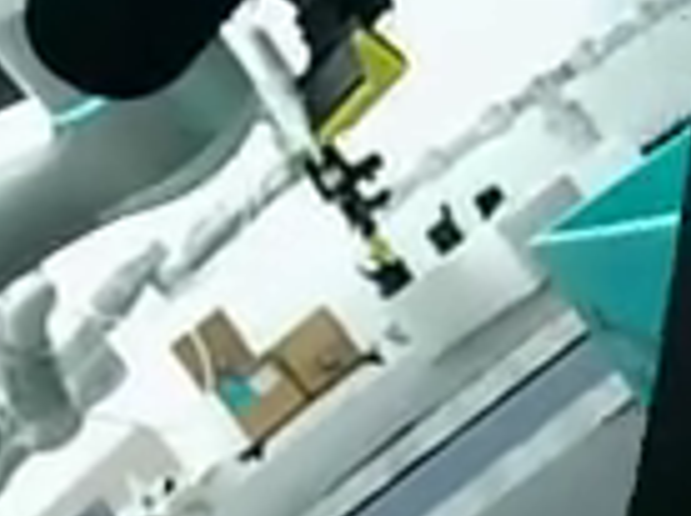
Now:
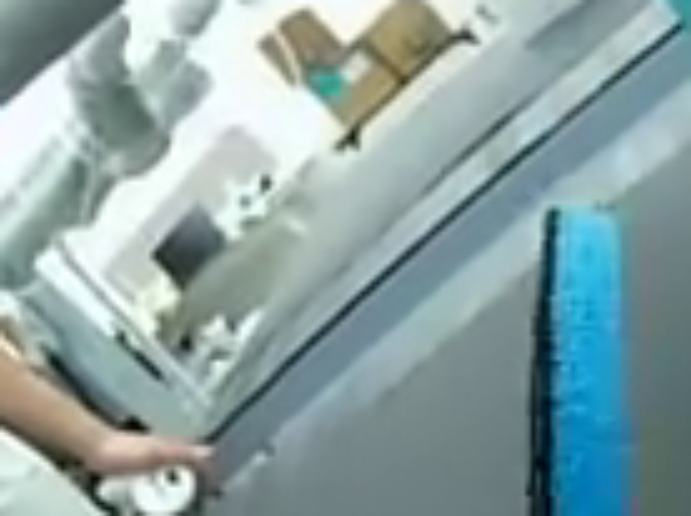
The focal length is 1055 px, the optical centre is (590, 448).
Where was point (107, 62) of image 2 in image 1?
[32, 330]
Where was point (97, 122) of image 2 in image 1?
[16, 390]
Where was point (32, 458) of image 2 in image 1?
out of view
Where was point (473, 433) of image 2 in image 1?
out of view
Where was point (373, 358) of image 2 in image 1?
out of view
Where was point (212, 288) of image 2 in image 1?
out of view
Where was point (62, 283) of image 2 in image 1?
out of view
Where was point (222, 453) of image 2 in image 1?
out of view
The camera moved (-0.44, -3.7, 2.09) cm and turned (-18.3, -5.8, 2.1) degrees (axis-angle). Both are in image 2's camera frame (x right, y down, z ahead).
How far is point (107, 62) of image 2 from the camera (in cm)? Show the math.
In image 1: (32, 330)
Lens distortion: too large to triangulate
Depth by eye ≈ 129.6 cm
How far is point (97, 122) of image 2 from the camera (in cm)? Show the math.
In image 1: (16, 390)
Lens distortion: too large to triangulate
Depth by eye ≈ 146.3 cm
